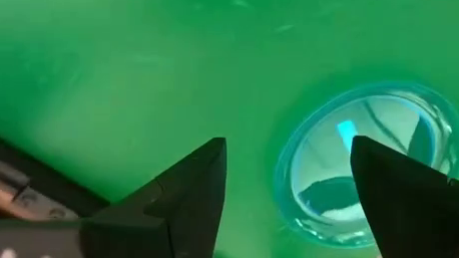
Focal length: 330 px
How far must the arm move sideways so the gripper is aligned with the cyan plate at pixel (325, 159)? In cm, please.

4.6 centimetres to the right

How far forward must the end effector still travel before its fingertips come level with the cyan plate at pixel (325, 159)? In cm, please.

14.1 centimetres

